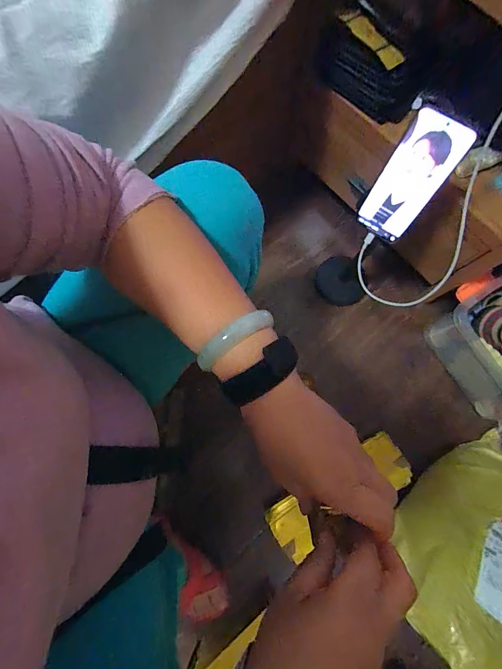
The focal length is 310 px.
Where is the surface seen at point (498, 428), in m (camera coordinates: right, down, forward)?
(0.514, 0.194, 0.644)

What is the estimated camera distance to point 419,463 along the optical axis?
624 millimetres

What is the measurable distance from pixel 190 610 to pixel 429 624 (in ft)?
1.27

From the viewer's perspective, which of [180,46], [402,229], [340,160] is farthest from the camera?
[340,160]

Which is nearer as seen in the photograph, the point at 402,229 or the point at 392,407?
the point at 402,229

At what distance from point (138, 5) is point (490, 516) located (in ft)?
2.62

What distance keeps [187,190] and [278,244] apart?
0.42 m

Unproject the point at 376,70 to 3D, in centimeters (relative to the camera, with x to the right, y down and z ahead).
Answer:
(18.5, -38.8, 45.6)

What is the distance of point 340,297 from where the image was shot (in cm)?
70.2

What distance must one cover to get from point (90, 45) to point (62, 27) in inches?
0.94

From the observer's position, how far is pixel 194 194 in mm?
313

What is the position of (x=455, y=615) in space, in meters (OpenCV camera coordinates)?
(0.301, 0.414, 0.457)

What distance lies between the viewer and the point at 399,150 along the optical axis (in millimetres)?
401

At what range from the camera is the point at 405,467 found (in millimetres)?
606

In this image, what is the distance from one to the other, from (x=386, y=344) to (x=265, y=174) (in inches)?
17.18

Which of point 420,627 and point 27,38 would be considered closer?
point 27,38

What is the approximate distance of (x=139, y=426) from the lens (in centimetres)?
33.8

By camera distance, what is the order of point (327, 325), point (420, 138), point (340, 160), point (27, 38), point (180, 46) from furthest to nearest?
point (327, 325)
point (340, 160)
point (420, 138)
point (180, 46)
point (27, 38)

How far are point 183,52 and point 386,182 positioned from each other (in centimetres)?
29.7

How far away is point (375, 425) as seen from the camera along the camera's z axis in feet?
2.06

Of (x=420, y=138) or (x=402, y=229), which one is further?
(x=402, y=229)

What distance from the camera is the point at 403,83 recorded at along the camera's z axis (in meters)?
0.47

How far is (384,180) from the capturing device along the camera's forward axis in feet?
1.42
